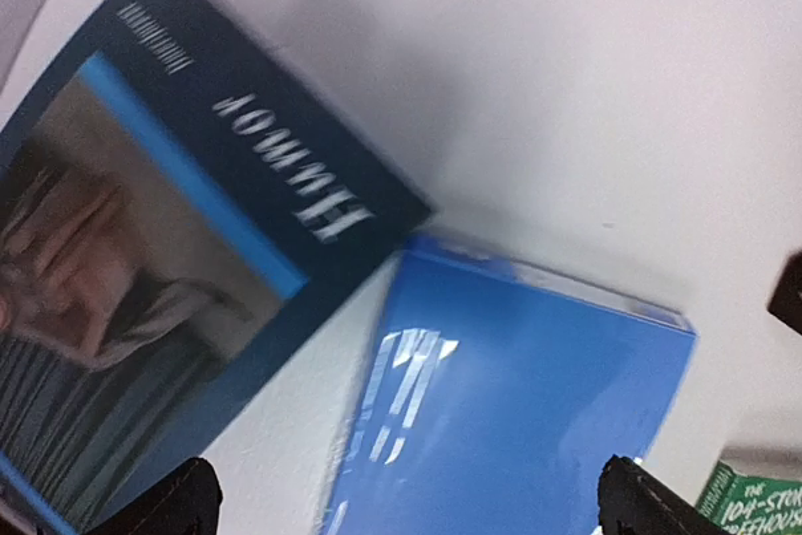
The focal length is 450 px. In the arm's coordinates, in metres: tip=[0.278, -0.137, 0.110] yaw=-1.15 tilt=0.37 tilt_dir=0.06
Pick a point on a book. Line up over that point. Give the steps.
Book: at (195, 209)
Going straight down, the gripper lands at: (383, 354)
Gap right in the picture ≈ -0.072 m
Gap up in the picture ≈ 0.064 m
Picture right, in the arm's axes = (cos(yaw), sin(yaw)) = (cos(-1.15), sin(-1.15)) = (0.408, -0.913)
Picture up, in the arm's axes = (-sin(yaw), cos(yaw)) = (0.913, 0.408)
Move = gap right · picture right + gap up · picture up = -0.072 · (0.408, -0.913) + 0.064 · (0.913, 0.408) = (0.029, 0.092) m
Goal = tip + move = (0.278, -0.137) + (0.029, 0.092) = (0.307, -0.045) m
Distance to move = √(0.029² + 0.092²) = 0.096 m
Already lined up (within 0.02 m)? 0.096 ≥ 0.02, so no
